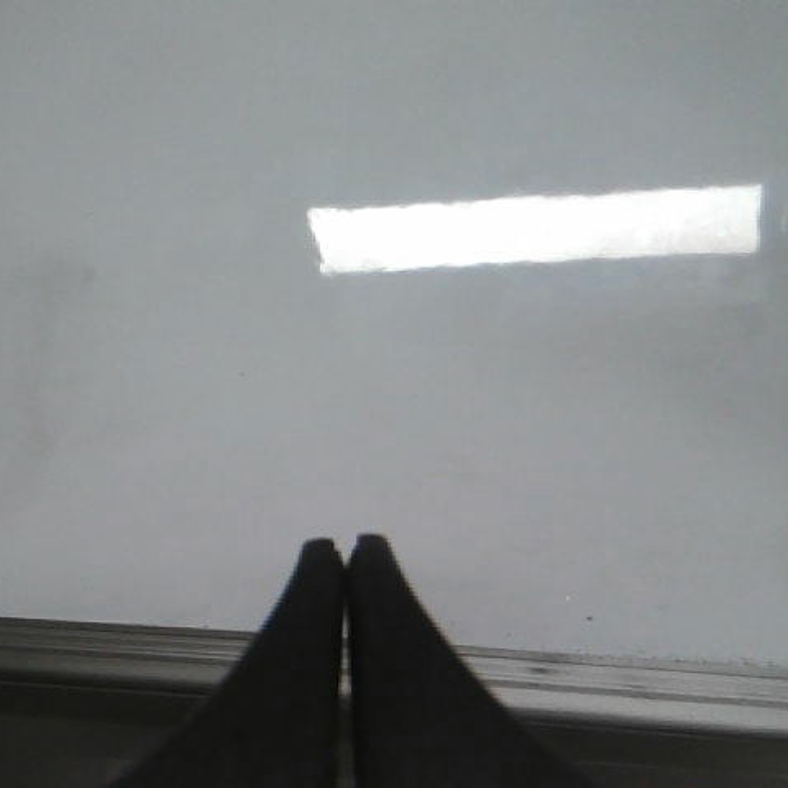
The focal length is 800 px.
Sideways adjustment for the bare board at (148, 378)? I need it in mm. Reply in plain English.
The lateral move that lines the hand up with the bare board at (148, 378) is 74 mm left.
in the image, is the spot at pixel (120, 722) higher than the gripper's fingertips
No.
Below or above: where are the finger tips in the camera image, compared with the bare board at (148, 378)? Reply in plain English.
The finger tips appear below the bare board at (148, 378) in the camera image.
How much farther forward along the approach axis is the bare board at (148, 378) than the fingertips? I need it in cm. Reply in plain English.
In the gripper's forward direction, the gap from the tips to the bare board at (148, 378) measures 18.8 cm.
